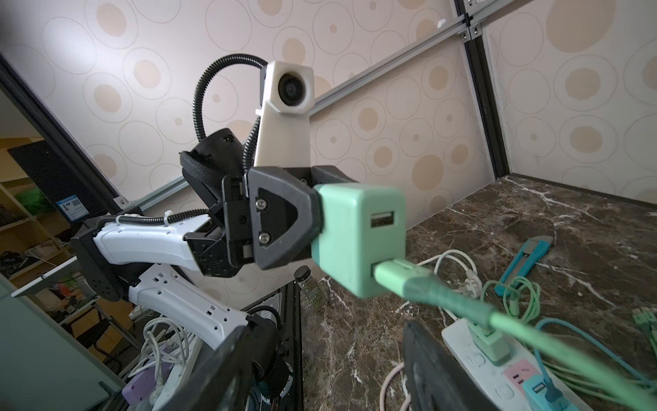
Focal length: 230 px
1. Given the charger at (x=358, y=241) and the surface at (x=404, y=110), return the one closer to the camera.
the charger at (x=358, y=241)
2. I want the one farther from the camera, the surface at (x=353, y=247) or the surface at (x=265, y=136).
the surface at (x=265, y=136)
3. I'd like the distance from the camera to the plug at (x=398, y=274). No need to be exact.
77mm
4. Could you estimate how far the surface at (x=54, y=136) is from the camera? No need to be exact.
539mm
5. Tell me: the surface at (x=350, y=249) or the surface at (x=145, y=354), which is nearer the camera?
the surface at (x=350, y=249)
